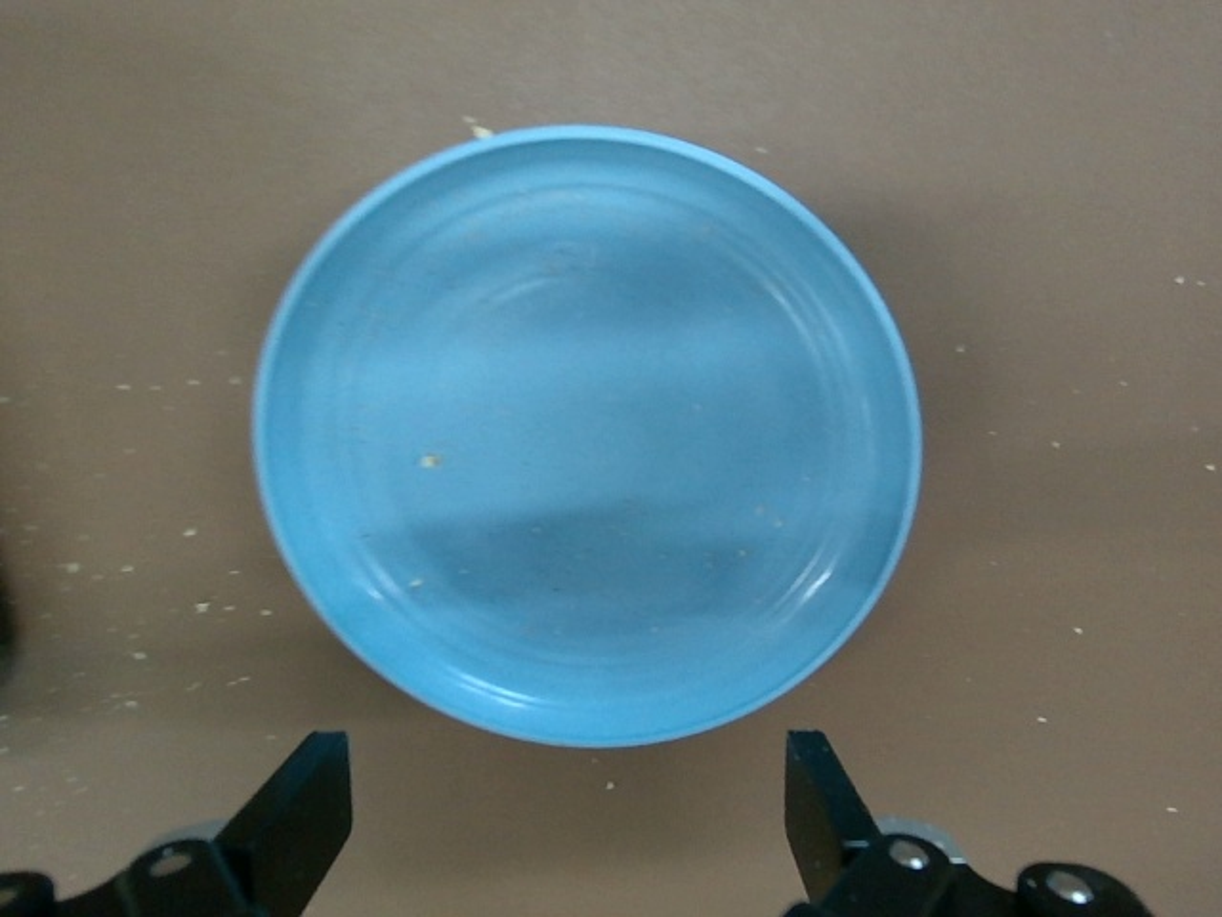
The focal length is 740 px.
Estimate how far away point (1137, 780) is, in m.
0.296
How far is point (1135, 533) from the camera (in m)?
0.256
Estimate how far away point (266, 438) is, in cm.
21.9
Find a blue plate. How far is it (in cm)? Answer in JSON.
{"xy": [589, 430], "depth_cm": 23.8}
